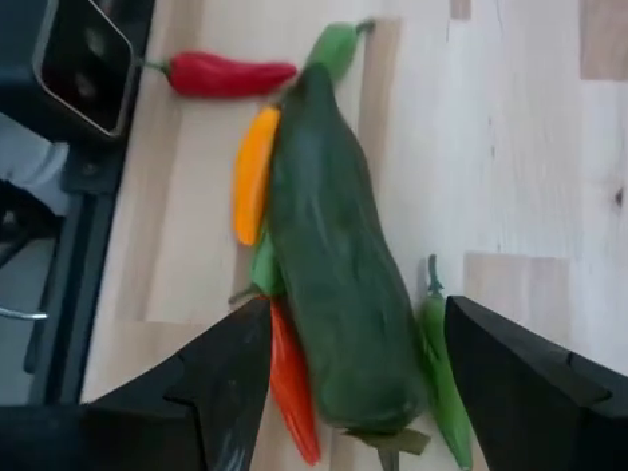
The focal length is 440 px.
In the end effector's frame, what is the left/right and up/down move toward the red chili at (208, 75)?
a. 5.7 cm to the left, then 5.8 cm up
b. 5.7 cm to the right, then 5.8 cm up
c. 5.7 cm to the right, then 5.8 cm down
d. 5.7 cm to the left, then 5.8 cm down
a
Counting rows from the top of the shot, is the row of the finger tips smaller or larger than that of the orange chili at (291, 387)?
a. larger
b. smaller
b
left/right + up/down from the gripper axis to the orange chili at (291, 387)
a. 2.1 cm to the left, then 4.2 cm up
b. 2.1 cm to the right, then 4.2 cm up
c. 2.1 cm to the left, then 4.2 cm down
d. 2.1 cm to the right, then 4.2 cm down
c
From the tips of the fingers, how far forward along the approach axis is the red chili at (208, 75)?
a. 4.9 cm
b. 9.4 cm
b
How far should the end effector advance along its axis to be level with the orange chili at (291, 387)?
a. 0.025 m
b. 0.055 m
a
